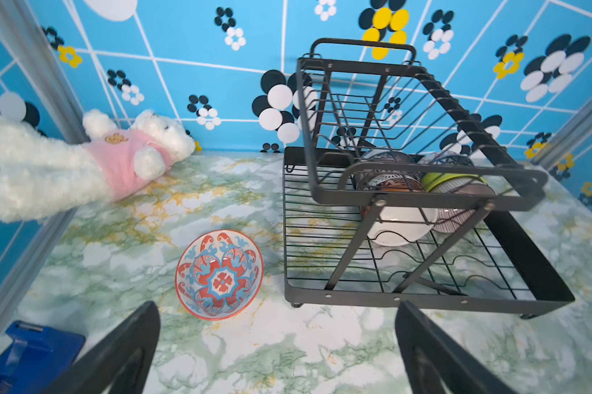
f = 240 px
> Report the distance the red-blue floral bowl @ (219,275) lies ahead of the fingertips along the gripper's heading. (in mm) Format: JSON
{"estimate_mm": 221}
> Which way is the red-blue floral bowl @ (219,275) from the fingertips, left or right, and how far (mm)? Format: JSON Positive means left.
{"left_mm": 87}
